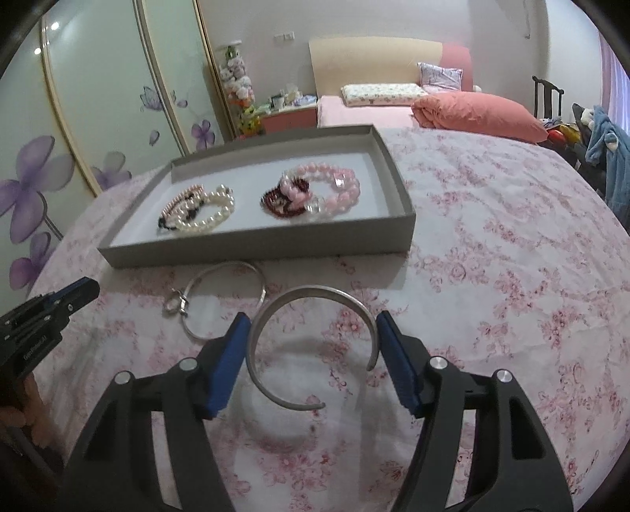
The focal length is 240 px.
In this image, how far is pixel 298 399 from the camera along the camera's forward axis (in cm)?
11.6

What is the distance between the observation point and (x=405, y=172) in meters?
0.25

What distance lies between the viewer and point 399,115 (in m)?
1.29

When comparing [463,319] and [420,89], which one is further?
[420,89]

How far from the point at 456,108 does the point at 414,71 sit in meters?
1.18

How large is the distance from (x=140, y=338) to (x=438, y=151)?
1.339ft

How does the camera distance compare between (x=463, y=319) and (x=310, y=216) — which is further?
(x=310, y=216)

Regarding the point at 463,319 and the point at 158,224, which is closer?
the point at 463,319

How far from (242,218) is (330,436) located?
20.3 cm

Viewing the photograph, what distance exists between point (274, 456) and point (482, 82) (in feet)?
9.31

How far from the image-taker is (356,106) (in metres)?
1.49

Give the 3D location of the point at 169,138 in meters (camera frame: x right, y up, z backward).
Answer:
(-0.943, 0.779, -1.241)

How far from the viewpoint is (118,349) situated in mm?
147

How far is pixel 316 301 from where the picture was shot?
159 millimetres

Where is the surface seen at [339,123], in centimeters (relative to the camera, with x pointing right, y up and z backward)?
(15.1, 78.3, -126.8)

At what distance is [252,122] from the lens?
1.84 meters

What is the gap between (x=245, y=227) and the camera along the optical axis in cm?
22.2

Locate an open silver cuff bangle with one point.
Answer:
(311,347)
